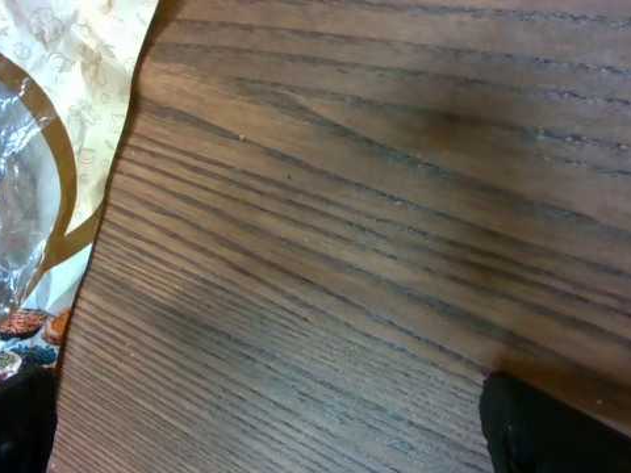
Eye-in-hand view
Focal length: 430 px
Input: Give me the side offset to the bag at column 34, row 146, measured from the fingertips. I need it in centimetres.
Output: left 7.5 cm
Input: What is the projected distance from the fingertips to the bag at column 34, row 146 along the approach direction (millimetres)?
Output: around 57 mm
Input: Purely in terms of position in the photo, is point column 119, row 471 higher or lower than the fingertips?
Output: lower
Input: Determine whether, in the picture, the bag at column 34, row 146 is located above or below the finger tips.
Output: above
